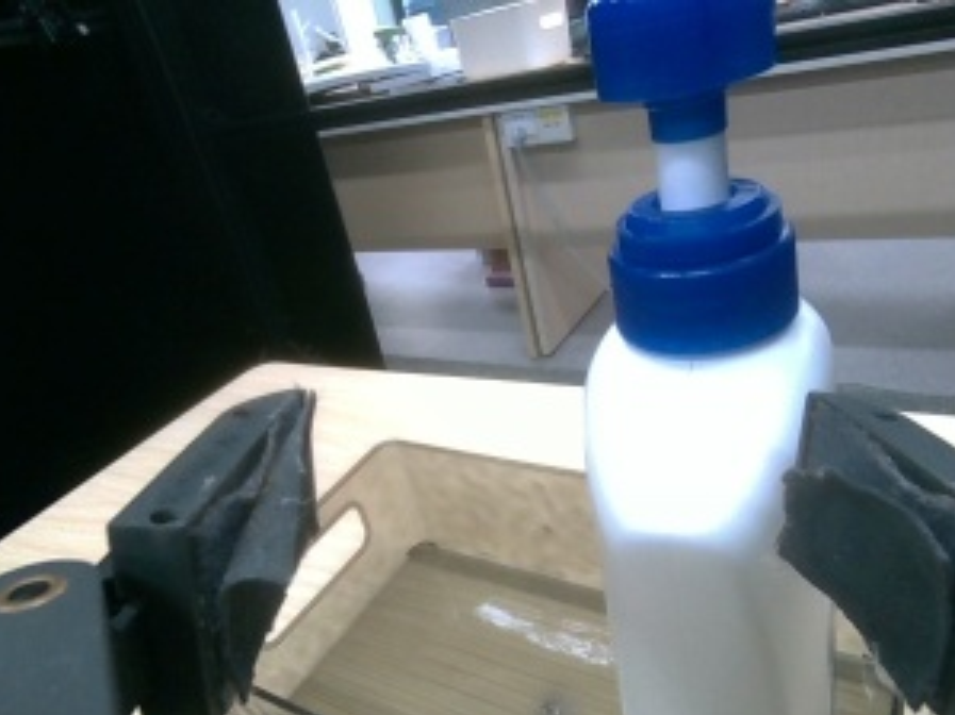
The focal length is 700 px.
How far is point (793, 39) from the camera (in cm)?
90.6
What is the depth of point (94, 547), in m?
0.49
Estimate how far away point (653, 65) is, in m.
0.12
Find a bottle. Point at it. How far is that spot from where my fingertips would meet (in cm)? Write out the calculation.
Where the fingertips would meet: pixel (542, 423), depth ~ 11.2 cm
Bottle: pixel (710, 359), depth ~ 13.2 cm
Forward = object depth - fingertip depth = 13.2 - 11.2 = 2.0 cm
Right of the fingertips ~ 3.4 cm
Down from the fingertips ~ -1.1 cm
Total distance = sqrt(forward**2 + right**2 + down**2) = sqrt(2.0**2 + 3.4**2 + (-1.1)**2) = 4.1 cm
